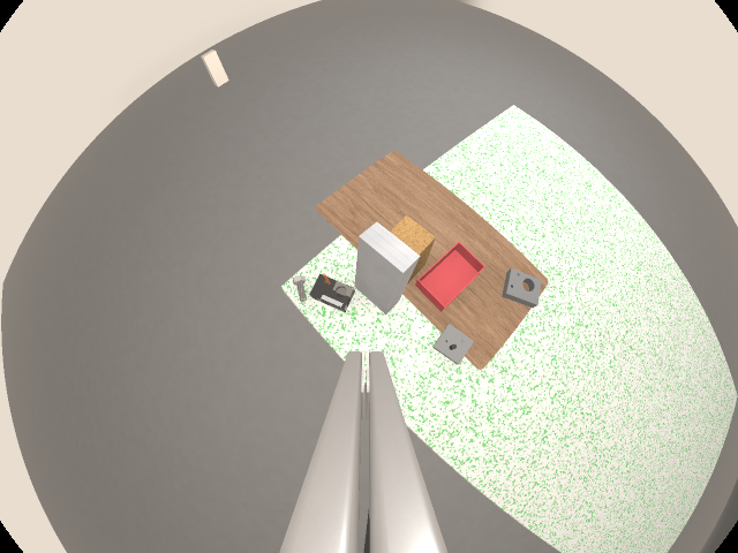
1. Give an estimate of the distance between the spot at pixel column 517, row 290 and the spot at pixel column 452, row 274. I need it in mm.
150 mm
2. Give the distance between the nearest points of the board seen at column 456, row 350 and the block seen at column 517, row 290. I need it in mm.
125 mm
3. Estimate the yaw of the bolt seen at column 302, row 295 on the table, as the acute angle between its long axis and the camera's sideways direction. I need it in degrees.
73 deg
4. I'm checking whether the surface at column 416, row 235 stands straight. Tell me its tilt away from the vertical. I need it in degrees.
90 deg
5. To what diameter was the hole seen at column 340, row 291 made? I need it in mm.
24 mm
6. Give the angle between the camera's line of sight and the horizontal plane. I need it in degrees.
71 deg
